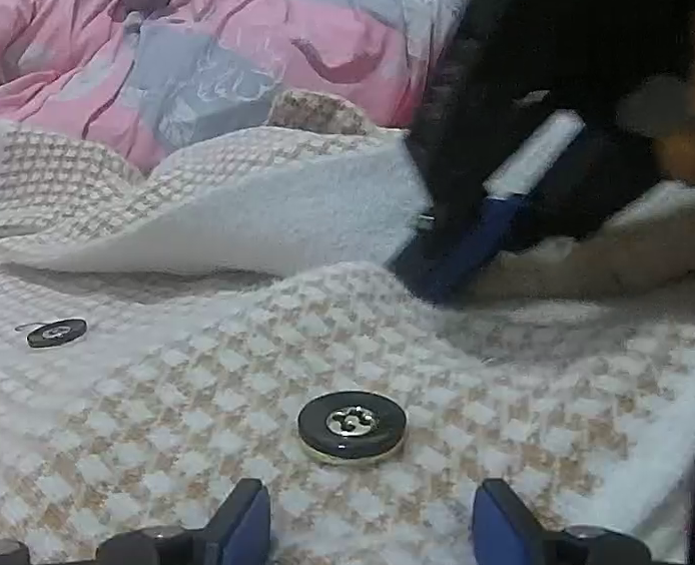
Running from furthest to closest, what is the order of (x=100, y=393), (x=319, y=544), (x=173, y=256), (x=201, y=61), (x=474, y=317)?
(x=201, y=61) → (x=173, y=256) → (x=474, y=317) → (x=100, y=393) → (x=319, y=544)

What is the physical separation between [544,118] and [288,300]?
105mm

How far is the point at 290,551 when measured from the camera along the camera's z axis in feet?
0.495

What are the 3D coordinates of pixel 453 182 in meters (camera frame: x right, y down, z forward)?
(0.033, -0.032, 0.235)

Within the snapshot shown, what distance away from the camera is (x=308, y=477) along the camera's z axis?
17.6 cm

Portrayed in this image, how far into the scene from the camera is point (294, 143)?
0.500 m

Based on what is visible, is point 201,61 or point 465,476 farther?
point 201,61

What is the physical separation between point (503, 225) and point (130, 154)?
50.5 centimetres

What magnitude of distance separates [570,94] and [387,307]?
9.6 centimetres

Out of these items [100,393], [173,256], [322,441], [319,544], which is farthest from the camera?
[173,256]

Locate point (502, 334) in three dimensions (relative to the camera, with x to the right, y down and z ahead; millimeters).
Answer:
(50, 17, 239)

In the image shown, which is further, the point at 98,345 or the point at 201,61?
the point at 201,61

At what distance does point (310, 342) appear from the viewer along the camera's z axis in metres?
0.236

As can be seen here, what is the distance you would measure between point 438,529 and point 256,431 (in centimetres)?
6.3

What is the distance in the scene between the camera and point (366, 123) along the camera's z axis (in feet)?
1.914

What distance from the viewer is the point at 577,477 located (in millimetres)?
163

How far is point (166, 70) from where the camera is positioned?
768mm

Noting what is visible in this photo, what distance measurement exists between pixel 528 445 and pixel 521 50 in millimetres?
111

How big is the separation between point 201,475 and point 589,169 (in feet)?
0.527

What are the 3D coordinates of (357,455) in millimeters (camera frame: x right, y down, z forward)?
(2, 42, 178)

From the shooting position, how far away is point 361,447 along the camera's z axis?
0.178 m

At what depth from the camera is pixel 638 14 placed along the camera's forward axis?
0.641ft

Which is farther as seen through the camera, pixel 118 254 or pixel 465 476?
pixel 118 254
